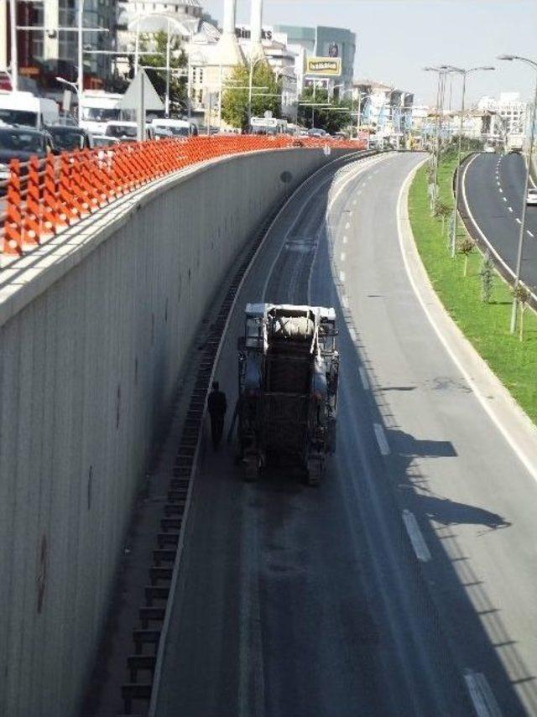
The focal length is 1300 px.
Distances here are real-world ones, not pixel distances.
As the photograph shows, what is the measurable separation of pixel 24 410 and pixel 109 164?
11526mm

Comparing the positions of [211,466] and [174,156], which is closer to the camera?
[211,466]

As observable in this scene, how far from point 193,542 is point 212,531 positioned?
803 millimetres

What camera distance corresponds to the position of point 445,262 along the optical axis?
6309cm

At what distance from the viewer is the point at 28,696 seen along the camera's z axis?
39.4 feet

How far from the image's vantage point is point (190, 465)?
26.1 meters

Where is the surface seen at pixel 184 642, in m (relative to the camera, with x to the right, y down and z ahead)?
(-1.20, 4.03, 18.45)

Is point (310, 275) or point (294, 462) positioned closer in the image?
point (294, 462)

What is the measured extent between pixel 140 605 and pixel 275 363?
27.8 ft

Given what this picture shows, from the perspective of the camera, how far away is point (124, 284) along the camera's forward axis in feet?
64.7

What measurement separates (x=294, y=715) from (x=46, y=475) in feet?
18.3

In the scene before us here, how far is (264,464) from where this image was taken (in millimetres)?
27078

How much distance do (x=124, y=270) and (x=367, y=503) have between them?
8285mm

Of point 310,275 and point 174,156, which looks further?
point 310,275

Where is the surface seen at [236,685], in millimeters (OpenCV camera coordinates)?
(-426, 4316, 17172)

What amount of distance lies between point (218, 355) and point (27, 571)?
24939mm

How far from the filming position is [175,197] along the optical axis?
99.1 ft

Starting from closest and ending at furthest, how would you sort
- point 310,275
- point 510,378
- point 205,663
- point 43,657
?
point 43,657 → point 205,663 → point 510,378 → point 310,275

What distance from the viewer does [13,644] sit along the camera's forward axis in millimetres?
11227

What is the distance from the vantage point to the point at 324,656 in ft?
59.9

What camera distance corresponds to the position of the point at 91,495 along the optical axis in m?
16.4

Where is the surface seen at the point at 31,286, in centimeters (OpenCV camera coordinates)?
(-205, -62, 1127)

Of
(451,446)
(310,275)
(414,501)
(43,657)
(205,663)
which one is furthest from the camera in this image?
(310,275)
